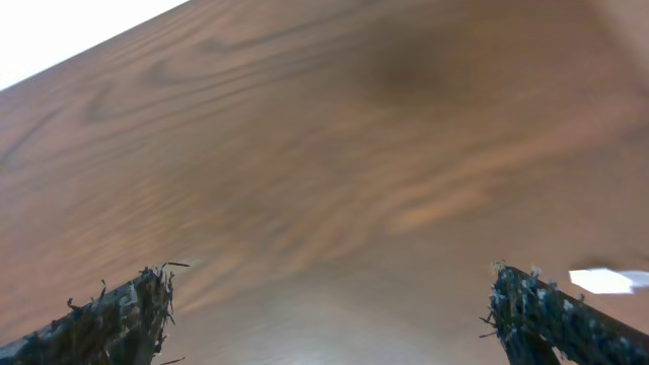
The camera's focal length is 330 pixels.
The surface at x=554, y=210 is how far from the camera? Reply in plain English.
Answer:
From where the picture was taken, the surface at x=554, y=210 is about 29.2 cm away.
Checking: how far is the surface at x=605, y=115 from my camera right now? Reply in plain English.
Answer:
The distance from the camera to the surface at x=605, y=115 is 29.8 cm.
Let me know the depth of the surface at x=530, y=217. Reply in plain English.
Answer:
The depth of the surface at x=530, y=217 is 29.4 cm.
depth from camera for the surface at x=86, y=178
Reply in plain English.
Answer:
As far as I can tell, the surface at x=86, y=178 is 38.4 cm from the camera.
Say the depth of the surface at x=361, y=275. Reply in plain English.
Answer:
The camera sees the surface at x=361, y=275 at a depth of 31.1 cm.
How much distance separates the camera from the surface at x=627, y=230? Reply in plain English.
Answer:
Along the camera's viewing axis, the surface at x=627, y=230 is 27.9 cm out.
